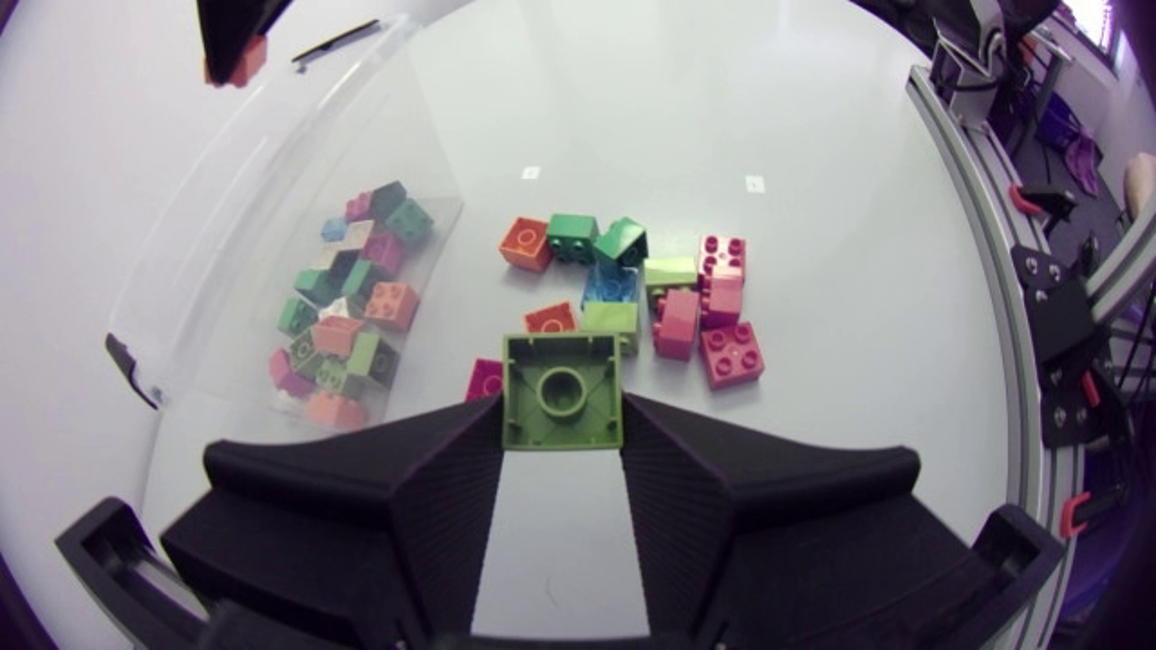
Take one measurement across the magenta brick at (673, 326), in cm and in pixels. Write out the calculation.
True size ≈ 3.8 cm
Edge pixels: (669, 356), (679, 292)
Size in the image = √((679 − 669)² + (356 − 292)²) = 65 px
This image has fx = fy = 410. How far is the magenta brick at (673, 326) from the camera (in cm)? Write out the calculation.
Depth = focal length × true size ÷ size in the image = 410 × 3.8 ÷ 65 = 24.0 cm
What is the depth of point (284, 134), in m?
0.30
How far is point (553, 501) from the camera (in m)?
0.22
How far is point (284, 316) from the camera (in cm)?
17.6
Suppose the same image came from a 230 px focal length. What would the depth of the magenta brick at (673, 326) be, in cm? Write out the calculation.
Depth = focal length × true size ÷ size in the image = 230 × 3.8 ÷ 65 = 13.4 cm
